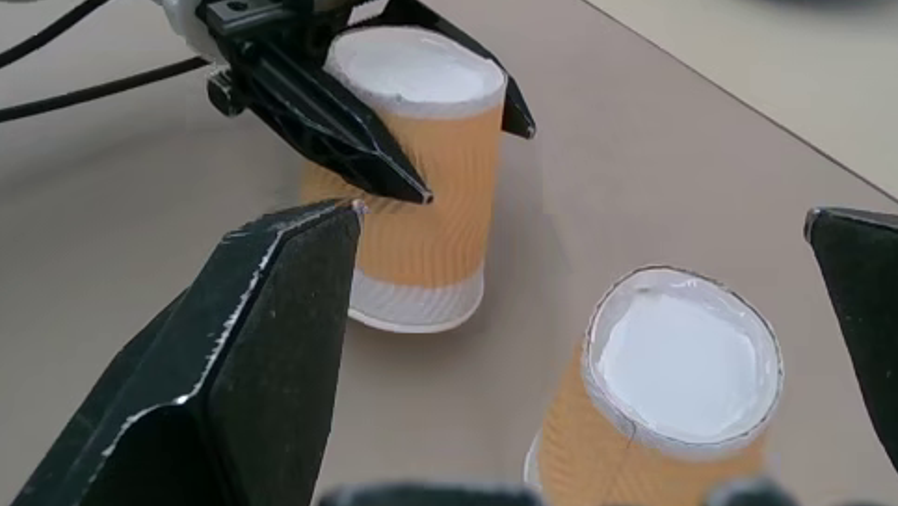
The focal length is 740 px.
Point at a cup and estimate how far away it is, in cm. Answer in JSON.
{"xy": [437, 95], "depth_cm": 23.3}
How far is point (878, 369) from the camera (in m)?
0.09
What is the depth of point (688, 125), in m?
0.38
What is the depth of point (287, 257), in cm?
7.4
